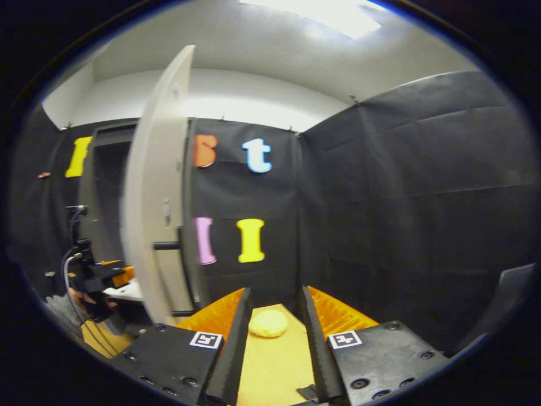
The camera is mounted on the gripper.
<question>Depth ordering question: pixel [301, 183] in front of pixel [227, 246] relative to the camera?
a) No
b) Yes</question>
<answer>a</answer>
<question>Which is at less depth: pixel [319, 201] or pixel [402, 221]?
a) pixel [319, 201]
b) pixel [402, 221]</question>
<answer>b</answer>
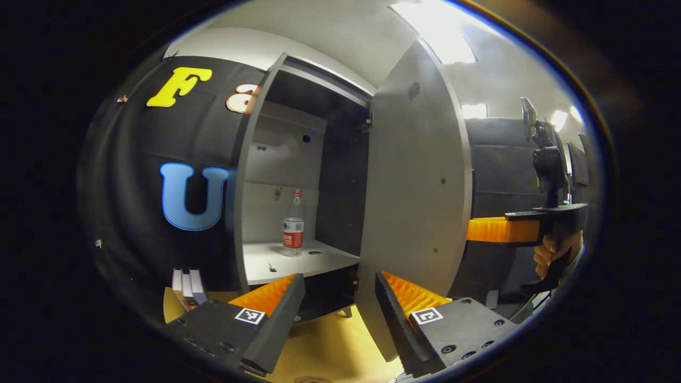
<question>Depth ordering question: pixel [254, 281] in front of pixel [201, 236] relative to the camera?
a) No
b) Yes</question>
<answer>b</answer>
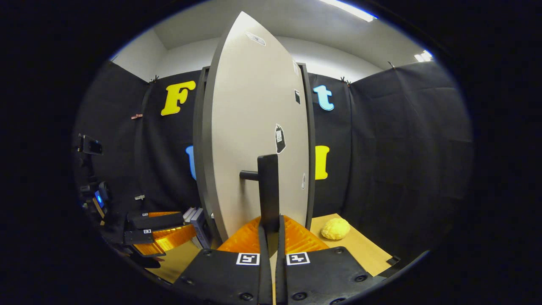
<question>Depth ordering question: pixel [264, 251] in front of pixel [234, 97] relative to the camera?
a) No
b) Yes</question>
<answer>b</answer>
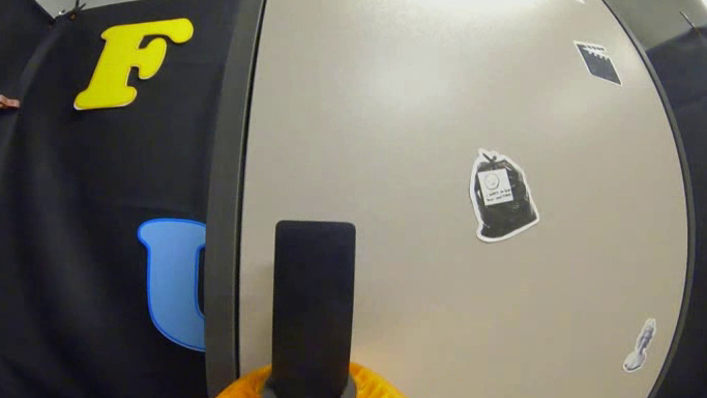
<question>Depth ordering question: pixel [548, 109] in front of pixel [196, 183] relative to the camera?
a) No
b) Yes</question>
<answer>b</answer>
